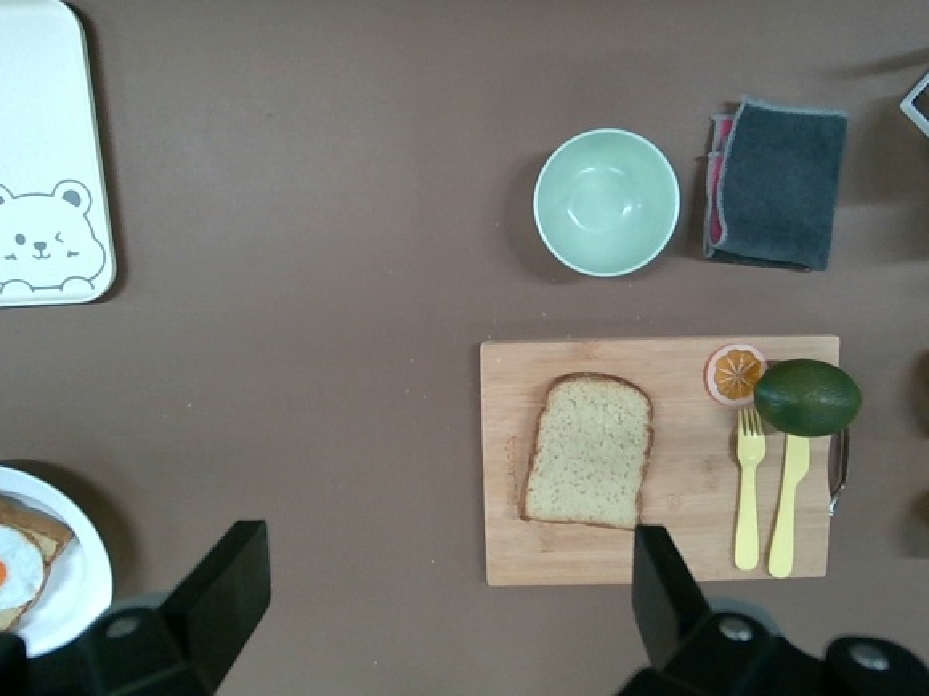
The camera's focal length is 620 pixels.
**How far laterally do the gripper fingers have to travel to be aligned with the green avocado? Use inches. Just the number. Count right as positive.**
+10.6

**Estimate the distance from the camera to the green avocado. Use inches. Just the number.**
20.2

